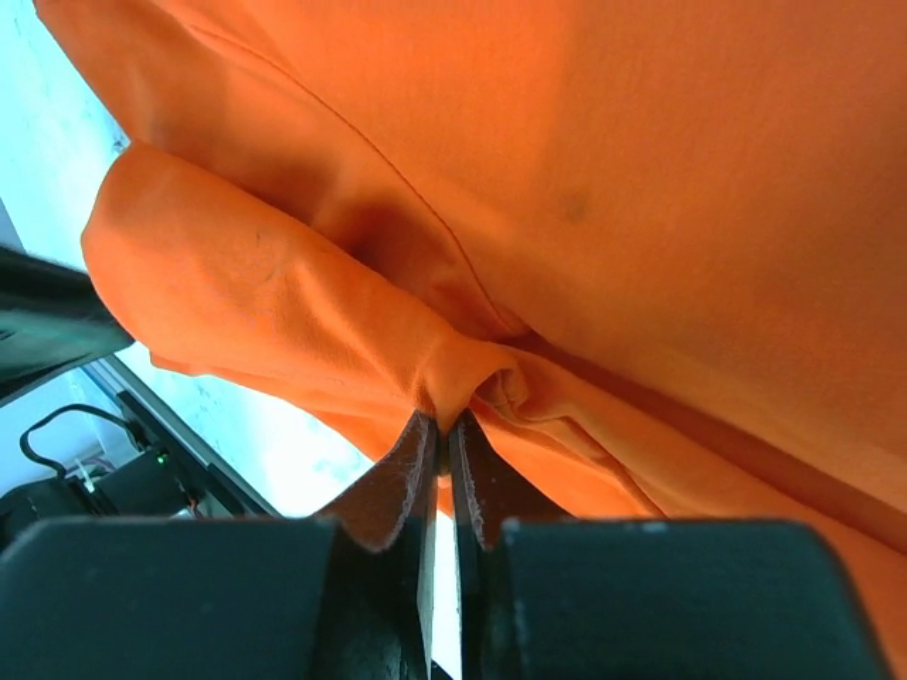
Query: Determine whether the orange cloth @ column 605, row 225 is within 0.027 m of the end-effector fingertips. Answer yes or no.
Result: No.
